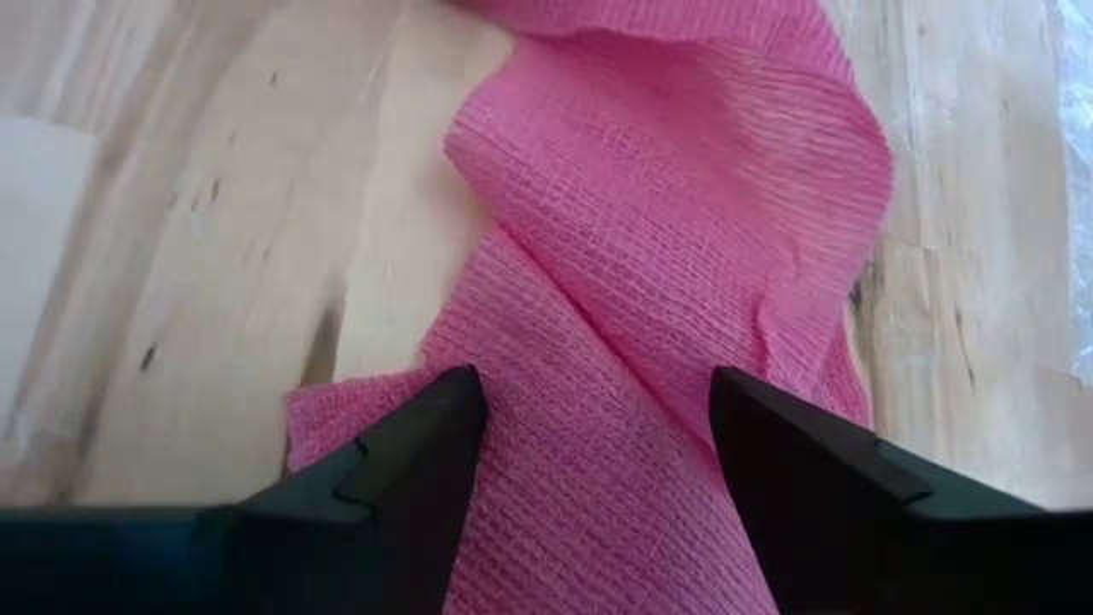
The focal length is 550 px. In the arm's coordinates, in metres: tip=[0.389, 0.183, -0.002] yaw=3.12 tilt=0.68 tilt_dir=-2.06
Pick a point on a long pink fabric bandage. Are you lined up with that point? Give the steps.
Long pink fabric bandage: at (670, 152)
Spot straight below the gripper: (598, 398)
Offset right in the image: about 0.016 m
Offset up in the image: about 0.054 m
Image right, in the arm's axes = (cos(yaw), sin(yaw)) = (cos(3.12), sin(3.12)) = (-1.000, 0.022)
Image up, in the arm's axes = (-sin(yaw), cos(yaw)) = (-0.022, -1.000)
Move = offset right * image right + offset up * image up = 0.016 * (-1.000, 0.022) + 0.054 * (-0.022, -1.000) = (-0.017, -0.054) m
Goal = tip + move = (0.389, 0.183) + (-0.017, -0.054) = (0.372, 0.129) m
Length of the move = sqrt((-0.017)^2 + (-0.054)^2) = 0.057 m
Lined up (within 0.02 m)? 0.057 >= 0.02, so no
